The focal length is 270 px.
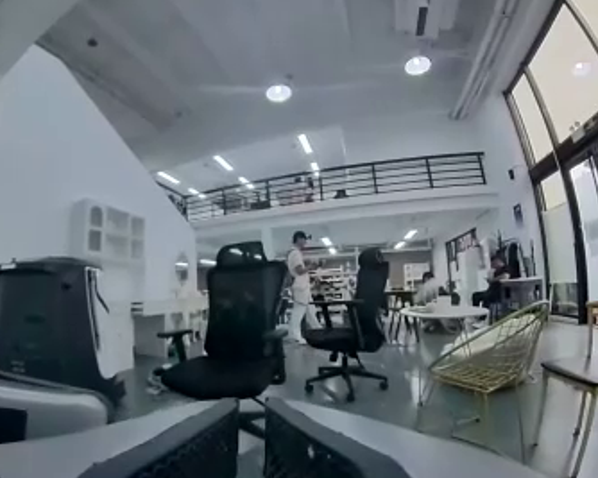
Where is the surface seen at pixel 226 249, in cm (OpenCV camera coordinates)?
(-41.9, 5.9, 152.5)

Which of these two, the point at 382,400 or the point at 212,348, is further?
the point at 382,400

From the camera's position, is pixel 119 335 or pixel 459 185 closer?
pixel 119 335

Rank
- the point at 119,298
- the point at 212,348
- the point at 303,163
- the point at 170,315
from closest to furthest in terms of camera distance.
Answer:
the point at 212,348
the point at 119,298
the point at 170,315
the point at 303,163

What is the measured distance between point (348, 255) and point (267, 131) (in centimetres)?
359.6

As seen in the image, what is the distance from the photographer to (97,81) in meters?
4.361

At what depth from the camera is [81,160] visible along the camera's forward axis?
2335mm

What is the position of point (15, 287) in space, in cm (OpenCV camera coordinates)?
(-149.6, 22.4, 93.4)

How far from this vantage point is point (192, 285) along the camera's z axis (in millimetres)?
4295

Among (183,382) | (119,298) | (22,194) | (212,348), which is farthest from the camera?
(119,298)

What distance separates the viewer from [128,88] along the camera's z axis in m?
4.840

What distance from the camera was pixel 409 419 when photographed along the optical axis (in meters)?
1.378

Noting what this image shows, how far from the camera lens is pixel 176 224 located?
4068 millimetres

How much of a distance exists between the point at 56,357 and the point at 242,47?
18.338 ft

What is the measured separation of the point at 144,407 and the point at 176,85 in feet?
19.919

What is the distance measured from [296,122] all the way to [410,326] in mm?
5061

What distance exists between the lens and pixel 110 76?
4.379 metres

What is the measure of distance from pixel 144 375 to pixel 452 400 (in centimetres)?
249.6

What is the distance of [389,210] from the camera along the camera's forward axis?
17.925 feet

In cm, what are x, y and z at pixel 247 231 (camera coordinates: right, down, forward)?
(-111.9, -17.0, 591.1)

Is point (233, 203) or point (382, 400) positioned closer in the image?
point (382, 400)

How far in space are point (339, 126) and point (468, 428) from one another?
6.425 m

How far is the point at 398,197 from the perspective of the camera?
5.404 metres
